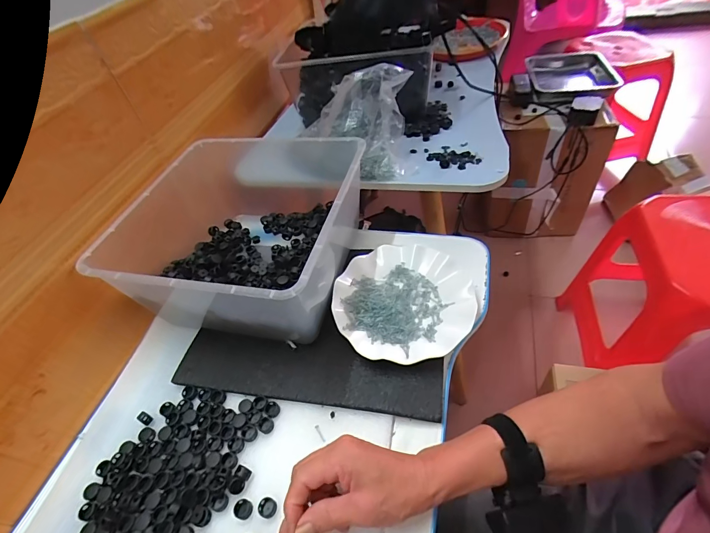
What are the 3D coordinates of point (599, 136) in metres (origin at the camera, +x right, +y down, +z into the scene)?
(0.693, -0.369, 1.043)

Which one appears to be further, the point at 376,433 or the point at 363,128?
the point at 363,128

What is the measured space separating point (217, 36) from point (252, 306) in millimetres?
561

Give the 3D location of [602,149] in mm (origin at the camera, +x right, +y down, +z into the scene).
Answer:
(729, -346, 1084)

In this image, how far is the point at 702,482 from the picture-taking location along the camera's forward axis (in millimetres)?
316

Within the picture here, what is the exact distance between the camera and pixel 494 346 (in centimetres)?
124.3

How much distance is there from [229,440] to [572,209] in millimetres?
1306

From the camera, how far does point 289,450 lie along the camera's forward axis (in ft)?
1.344

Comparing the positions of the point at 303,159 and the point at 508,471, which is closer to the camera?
the point at 508,471

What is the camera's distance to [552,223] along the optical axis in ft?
4.252

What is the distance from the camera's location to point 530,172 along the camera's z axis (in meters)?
1.224

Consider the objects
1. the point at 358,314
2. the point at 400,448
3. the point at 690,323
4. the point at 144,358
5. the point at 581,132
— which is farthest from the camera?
the point at 581,132

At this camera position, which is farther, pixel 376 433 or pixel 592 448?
pixel 376 433

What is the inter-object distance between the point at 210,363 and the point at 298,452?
16.7 cm

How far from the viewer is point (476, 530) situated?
0.442 metres

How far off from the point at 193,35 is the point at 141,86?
164 millimetres

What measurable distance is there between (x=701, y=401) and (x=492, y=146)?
0.462m

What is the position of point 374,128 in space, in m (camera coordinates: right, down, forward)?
(0.032, -0.226, 0.604)

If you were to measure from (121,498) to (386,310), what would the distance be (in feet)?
1.177

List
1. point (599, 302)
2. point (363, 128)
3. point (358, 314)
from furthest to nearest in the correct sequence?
point (599, 302) > point (363, 128) > point (358, 314)

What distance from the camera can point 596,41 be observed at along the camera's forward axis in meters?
1.301

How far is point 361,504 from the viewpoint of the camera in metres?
0.304

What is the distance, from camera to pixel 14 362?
39.7cm
